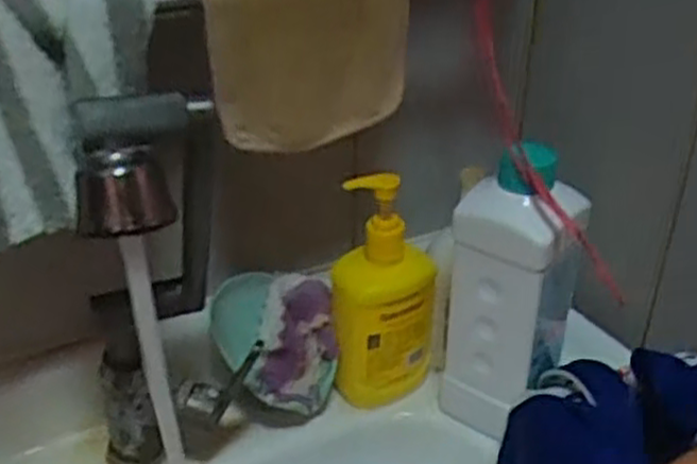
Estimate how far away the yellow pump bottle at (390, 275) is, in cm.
66.3
